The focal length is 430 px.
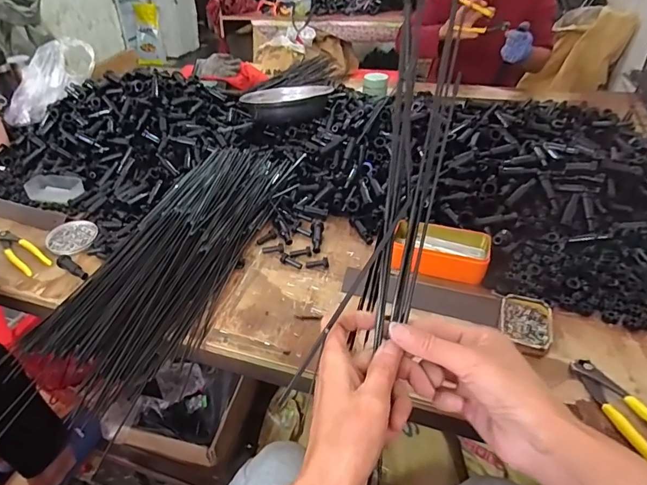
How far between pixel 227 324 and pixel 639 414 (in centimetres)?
49.2

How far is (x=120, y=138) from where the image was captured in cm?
89.8

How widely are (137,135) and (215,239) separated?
1.283ft

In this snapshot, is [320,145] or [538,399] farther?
[320,145]

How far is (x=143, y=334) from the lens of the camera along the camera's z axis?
57.0cm

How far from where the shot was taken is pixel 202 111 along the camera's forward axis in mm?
989

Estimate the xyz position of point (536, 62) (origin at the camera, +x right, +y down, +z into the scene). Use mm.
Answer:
(605, -520, 1331)

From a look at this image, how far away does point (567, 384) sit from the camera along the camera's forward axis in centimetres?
54.0

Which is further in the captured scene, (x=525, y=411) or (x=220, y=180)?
(x=220, y=180)

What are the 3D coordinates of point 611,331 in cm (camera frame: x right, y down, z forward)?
(36.8, 11.6, 60.4)

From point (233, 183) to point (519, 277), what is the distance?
1.623 feet

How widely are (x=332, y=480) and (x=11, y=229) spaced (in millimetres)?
809

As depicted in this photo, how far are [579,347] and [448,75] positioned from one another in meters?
0.968

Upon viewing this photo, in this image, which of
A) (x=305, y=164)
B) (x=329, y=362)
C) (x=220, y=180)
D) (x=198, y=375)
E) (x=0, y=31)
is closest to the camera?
(x=329, y=362)

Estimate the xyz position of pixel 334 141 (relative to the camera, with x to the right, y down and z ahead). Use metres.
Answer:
(0.018, -0.206, 0.884)

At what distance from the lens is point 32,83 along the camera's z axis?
99.8 cm

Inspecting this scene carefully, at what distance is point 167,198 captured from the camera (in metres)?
0.796

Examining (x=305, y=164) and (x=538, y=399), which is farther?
(x=305, y=164)

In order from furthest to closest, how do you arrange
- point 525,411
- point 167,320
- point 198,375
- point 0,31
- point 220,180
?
point 0,31, point 198,375, point 220,180, point 167,320, point 525,411

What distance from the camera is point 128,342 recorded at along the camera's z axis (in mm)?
559

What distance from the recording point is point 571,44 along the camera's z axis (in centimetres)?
173.8

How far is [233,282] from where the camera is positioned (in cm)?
67.3

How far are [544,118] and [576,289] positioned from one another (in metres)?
0.378
